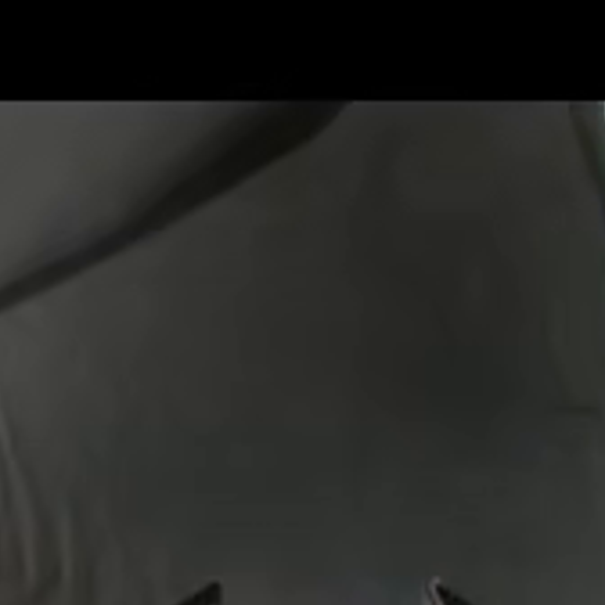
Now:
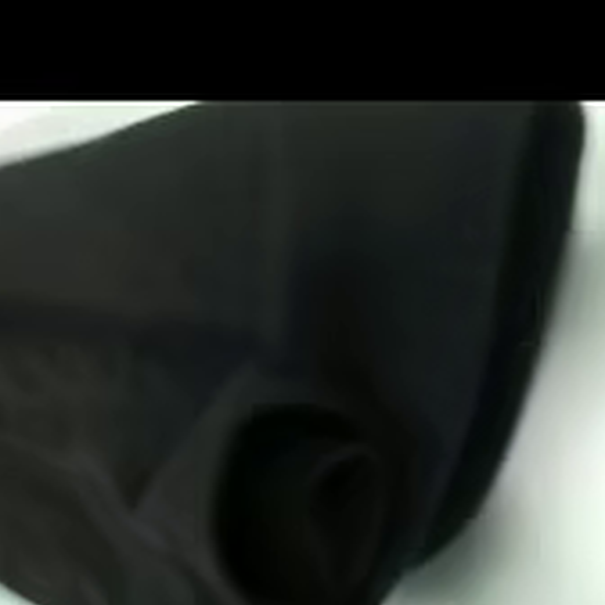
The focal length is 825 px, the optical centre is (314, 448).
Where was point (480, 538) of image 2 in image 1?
out of view
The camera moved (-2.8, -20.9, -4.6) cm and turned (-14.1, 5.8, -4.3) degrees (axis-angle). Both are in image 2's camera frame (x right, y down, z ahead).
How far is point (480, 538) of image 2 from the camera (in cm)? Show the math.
In image 1: out of view, so can't triangulate
Depth by eye: about 21.9 cm
